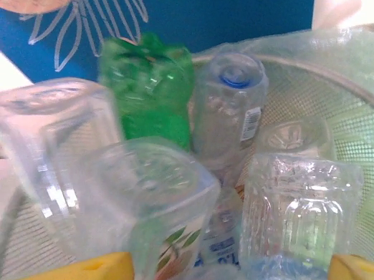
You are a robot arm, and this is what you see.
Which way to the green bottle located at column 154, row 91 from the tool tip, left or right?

Left.

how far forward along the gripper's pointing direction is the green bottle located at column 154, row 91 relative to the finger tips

10.4 cm.

